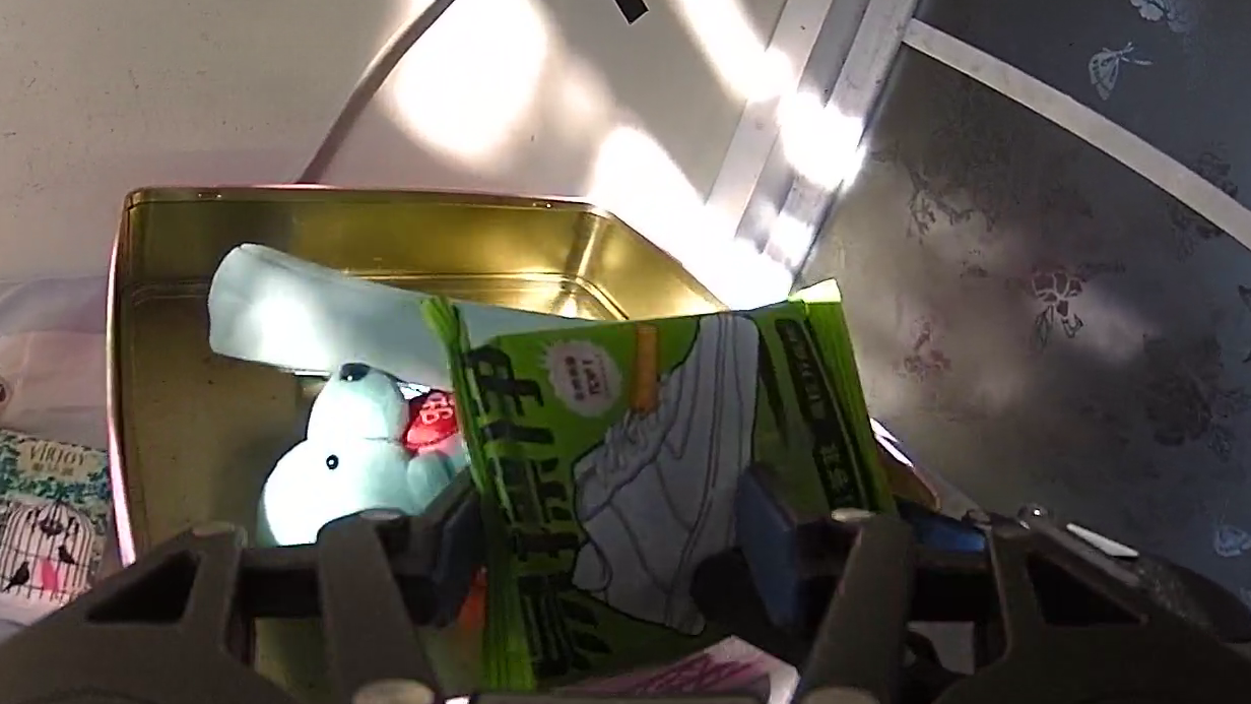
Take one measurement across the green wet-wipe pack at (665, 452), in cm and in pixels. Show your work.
Real span: about 6.8 cm
Edges: (646, 321), (695, 648)
Span in the image = sqrt((695 - 646)^2 + (648 - 321)^2) = 331 px
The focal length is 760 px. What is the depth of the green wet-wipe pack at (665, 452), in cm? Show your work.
Depth = focal length * real span / span in the image = 760 * 6.8 / 331 = 15.6 cm
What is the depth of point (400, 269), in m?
0.443
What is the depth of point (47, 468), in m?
0.214
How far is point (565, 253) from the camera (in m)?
0.499
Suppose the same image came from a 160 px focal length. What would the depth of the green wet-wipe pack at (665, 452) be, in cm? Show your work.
Depth = focal length * real span / span in the image = 160 * 6.8 / 331 = 3.3 cm
